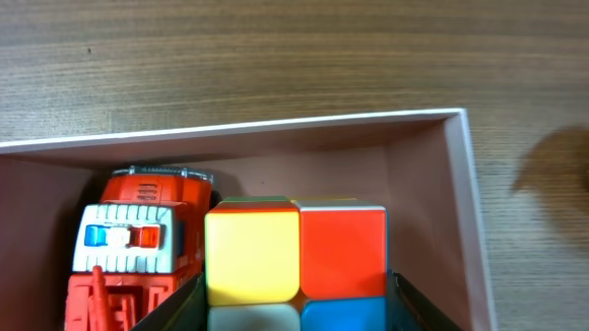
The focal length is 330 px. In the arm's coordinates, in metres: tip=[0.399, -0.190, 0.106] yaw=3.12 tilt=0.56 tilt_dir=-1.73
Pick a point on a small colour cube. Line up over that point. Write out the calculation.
Small colour cube: pixel (252, 329)
Going straight down, the gripper lands at: (297, 289)
Offset right in the picture ~ -0.012 m
Offset up in the picture ~ -0.006 m
Picture right, in the arm's axes = (cos(yaw), sin(yaw)) = (cos(3.12), sin(3.12)) = (-1.000, 0.022)
Picture up, in the arm's axes = (-sin(yaw), cos(yaw)) = (-0.022, -1.000)
Move = offset right * picture right + offset up * picture up = -0.012 * (-1.000, 0.022) + (-0.006) * (-0.022, -1.000) = (0.012, 0.006) m
Goal = tip + move = (0.399, -0.190) + (0.012, 0.006) = (0.411, -0.184) m
Distance to move = sqrt(0.012**2 + 0.006**2) = 0.013 m
Already lined up (within 0.02 m)? 0.013 < 0.02, so yes
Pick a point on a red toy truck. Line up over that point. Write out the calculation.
Red toy truck: pixel (139, 244)
Going straight down, the gripper lands at: (297, 289)
Offset right in the picture ~ -0.061 m
Offset up in the picture ~ 0.008 m
Picture right, in the arm's axes = (cos(yaw), sin(yaw)) = (cos(3.12), sin(3.12)) = (-1.000, 0.022)
Picture up, in the arm's axes = (-sin(yaw), cos(yaw)) = (-0.022, -1.000)
Move = offset right * picture right + offset up * picture up = -0.061 * (-1.000, 0.022) + 0.008 * (-0.022, -1.000) = (0.061, -0.009) m
Goal = tip + move = (0.399, -0.190) + (0.061, -0.009) = (0.460, -0.199) m
Distance to move = sqrt(0.061**2 + (-0.009)**2) = 0.062 m
Already lined up (within 0.02 m)? 0.062 >= 0.02, so no
